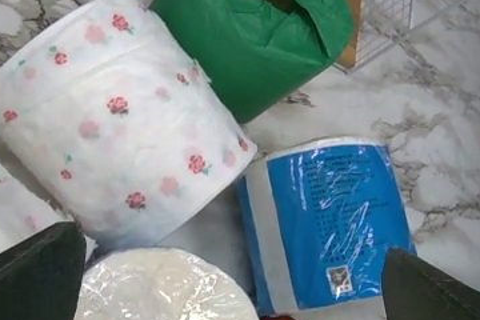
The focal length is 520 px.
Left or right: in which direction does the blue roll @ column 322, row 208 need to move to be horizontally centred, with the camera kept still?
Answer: left
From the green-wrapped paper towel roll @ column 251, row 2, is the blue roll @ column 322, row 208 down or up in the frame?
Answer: down
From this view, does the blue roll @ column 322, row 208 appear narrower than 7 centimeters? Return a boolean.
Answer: false
